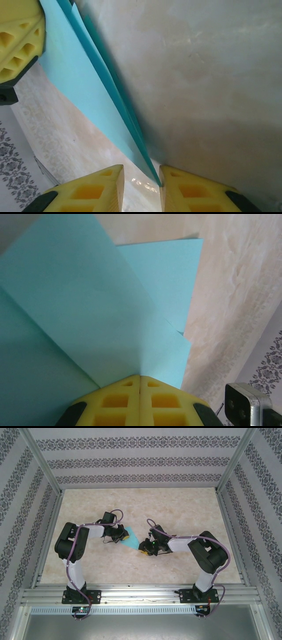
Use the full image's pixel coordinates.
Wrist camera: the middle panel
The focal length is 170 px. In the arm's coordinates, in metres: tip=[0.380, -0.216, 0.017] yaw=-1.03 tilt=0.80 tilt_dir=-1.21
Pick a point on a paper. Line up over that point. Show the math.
Paper: at (88, 303)
Where the gripper would land: (135, 382)
Error right in the picture ~ -0.020 m
Error up in the picture ~ 0.056 m
Picture right, in the arm's axes = (cos(yaw), sin(yaw)) = (cos(-1.03), sin(-1.03)) = (0.515, -0.857)
Picture up, in the arm's axes = (-sin(yaw), cos(yaw)) = (0.857, 0.515)
Move = error right * picture right + error up * picture up = -0.020 * (0.515, -0.857) + 0.056 * (0.857, 0.515) = (0.038, 0.046) m
New position = tip + move = (0.380, -0.216) + (0.038, 0.046) = (0.418, -0.170) m
Distance to move = sqrt(0.038**2 + 0.046**2) = 0.060 m
Already lined up (within 0.02 m)? 0.060 >= 0.02, so no
